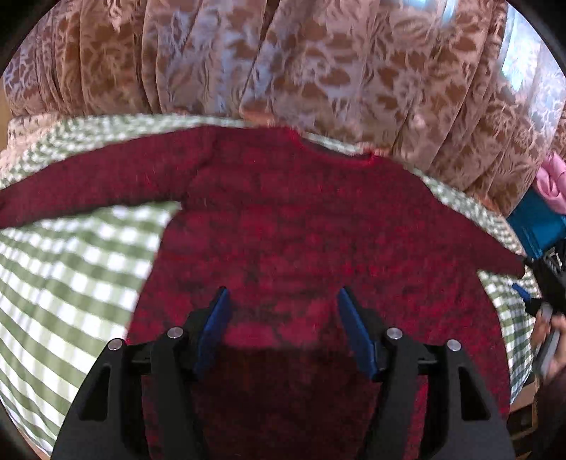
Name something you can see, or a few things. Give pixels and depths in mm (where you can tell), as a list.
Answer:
- green-and-white checked cloth [71, 276]
- brown-and-white patterned curtain [283, 60]: 325 mm
- floral cloth [21, 142]

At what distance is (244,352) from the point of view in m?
0.11

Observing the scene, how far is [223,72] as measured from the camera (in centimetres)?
31.3

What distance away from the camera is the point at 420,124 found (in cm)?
36.5

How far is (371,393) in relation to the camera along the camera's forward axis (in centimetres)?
10.5

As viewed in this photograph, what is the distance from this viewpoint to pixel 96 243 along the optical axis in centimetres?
14.0

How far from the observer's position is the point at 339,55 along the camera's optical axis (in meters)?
0.28

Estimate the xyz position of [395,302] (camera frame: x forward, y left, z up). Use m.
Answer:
(0.157, -0.093, -0.054)

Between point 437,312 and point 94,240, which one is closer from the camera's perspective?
point 94,240

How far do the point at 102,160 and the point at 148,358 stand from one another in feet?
0.79

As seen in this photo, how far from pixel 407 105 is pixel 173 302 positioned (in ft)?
1.67

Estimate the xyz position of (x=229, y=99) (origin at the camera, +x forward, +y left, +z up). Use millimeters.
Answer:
(370, 108, 280)

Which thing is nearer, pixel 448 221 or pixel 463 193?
pixel 448 221

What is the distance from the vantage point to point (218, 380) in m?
0.10

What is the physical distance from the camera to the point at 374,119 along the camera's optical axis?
1.326 ft

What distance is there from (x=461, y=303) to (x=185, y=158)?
1.137 ft

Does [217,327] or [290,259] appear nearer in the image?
[217,327]

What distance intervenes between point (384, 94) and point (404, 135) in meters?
0.11
